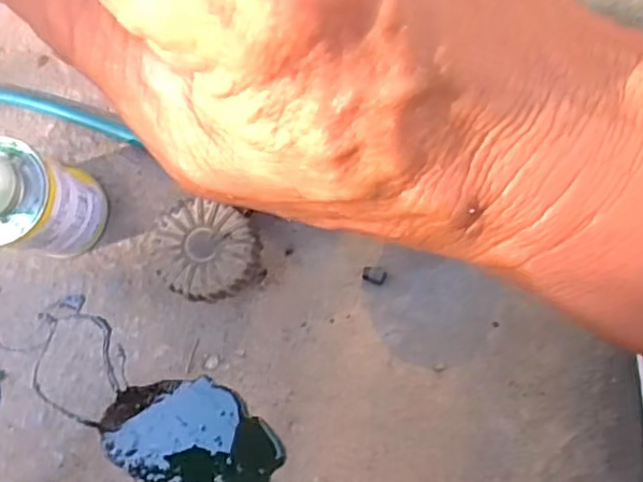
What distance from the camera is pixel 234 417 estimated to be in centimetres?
44.6

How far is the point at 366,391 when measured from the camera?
1.424ft

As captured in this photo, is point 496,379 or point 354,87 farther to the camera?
point 496,379

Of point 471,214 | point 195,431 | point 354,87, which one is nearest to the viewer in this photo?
point 354,87

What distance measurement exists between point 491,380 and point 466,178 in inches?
13.28

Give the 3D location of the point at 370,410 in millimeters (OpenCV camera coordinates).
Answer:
(34, 116, 433)

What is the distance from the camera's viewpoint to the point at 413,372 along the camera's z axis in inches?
16.84

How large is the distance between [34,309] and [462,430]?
0.317 meters

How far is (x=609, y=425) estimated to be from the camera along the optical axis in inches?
15.98

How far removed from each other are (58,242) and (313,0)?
377 mm

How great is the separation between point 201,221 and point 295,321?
0.097m

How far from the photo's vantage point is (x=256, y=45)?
3.29 inches

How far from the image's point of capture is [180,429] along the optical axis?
0.449 meters

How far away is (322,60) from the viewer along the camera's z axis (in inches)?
3.49

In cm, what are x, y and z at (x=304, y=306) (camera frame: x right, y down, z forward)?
(-1.2, 4.6, 44.7)

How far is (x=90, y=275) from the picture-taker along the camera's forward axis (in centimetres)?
46.0

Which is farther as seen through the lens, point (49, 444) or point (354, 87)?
point (49, 444)

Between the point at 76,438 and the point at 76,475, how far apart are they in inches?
1.07

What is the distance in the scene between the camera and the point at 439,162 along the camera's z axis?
0.111 metres

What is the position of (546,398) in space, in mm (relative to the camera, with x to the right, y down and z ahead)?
(148, 104, 414)

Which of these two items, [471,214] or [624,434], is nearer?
[471,214]

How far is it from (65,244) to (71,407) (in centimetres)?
12.1

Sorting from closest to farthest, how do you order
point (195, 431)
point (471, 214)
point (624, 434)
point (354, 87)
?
point (354, 87) → point (471, 214) → point (624, 434) → point (195, 431)
